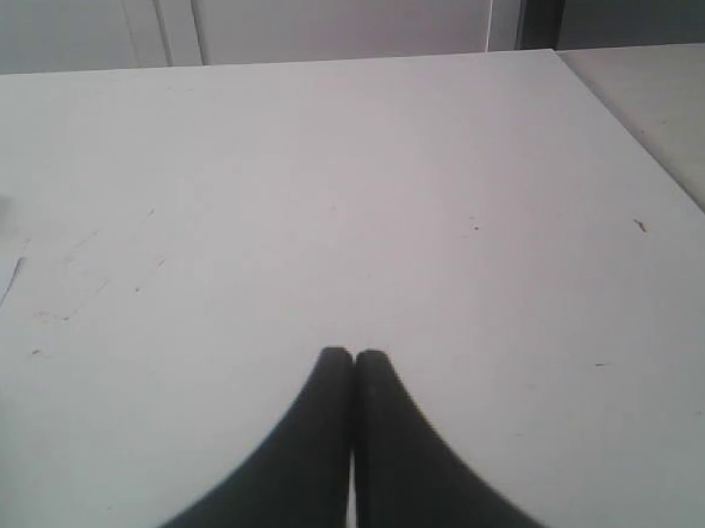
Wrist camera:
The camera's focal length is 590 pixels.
Query: Next: depth of the spot at pixel <112, 73> minus depth of the spot at pixel <592, 402>. Tell me briefly.
Result: By about 39.0 cm.
Query: Could you check if the spot at pixel <226, 54> is closer to the camera than 70 cm?
Result: Nope
Query: How far into the scene is the spot at pixel <164, 284>, counting from the camera? Tell me briefly.
Result: Around 38.0 cm.
Query: Which is nearer to us in this shot, the spot at pixel <475, 186> or the spot at pixel <576, 4>? Tell me briefly.
Result: It looks like the spot at pixel <475, 186> is nearer.
Query: How far is the spot at pixel <515, 52> from where the picture was taken? Tell me briefly.
Result: 64.9 cm or so.
Query: Please give distance of the spot at pixel <475, 186> from the spot at pixel <112, 73>. Tell me briefly.
Result: 47.1 cm or so.
